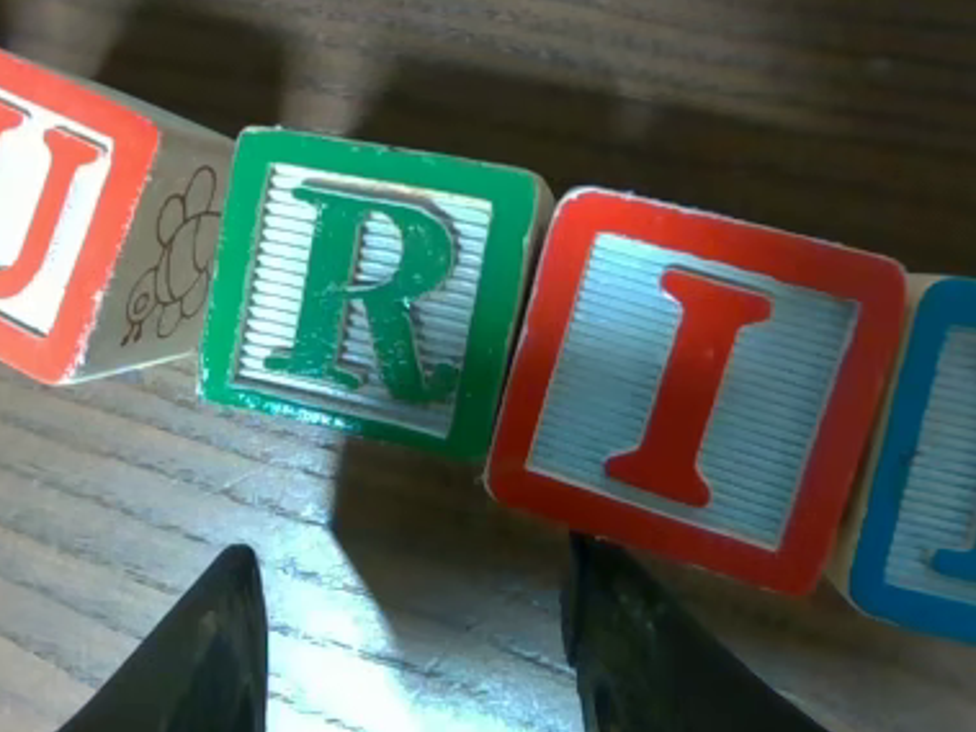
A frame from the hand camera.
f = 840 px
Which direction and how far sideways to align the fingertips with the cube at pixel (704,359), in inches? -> Right by 1.1 in
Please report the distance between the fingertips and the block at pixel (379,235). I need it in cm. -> About 4.4 cm
